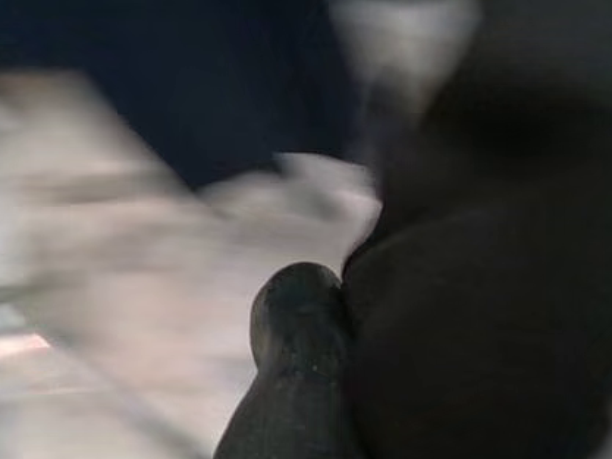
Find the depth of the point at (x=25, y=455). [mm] 855
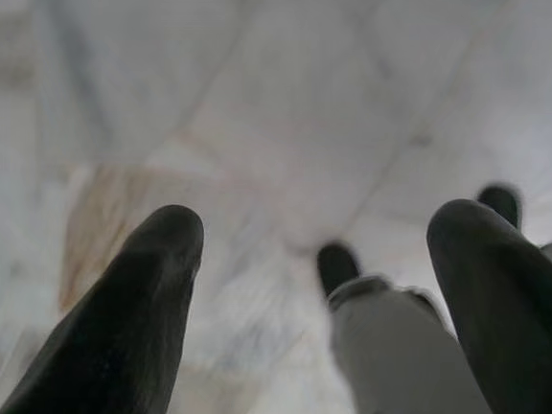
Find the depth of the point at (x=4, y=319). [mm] 695
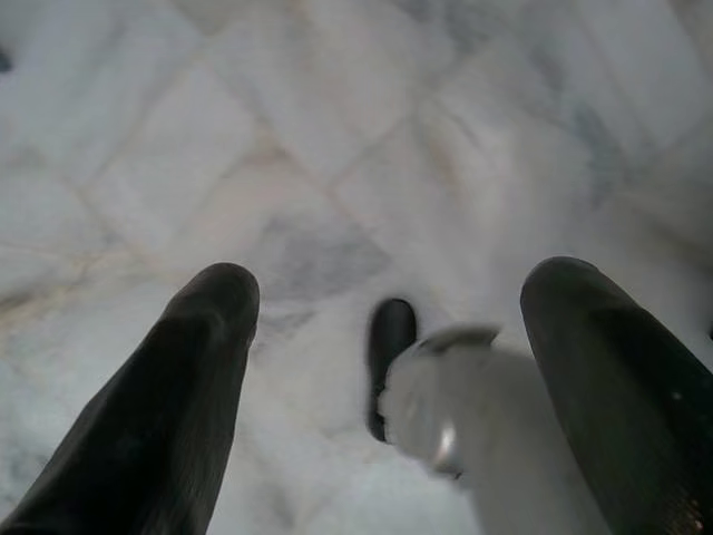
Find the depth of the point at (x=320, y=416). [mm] 620
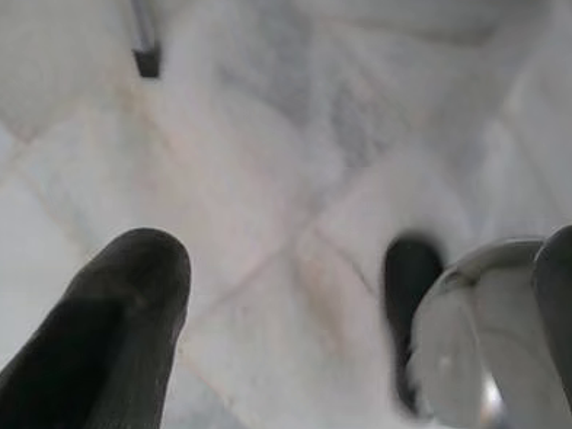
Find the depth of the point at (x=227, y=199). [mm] 630
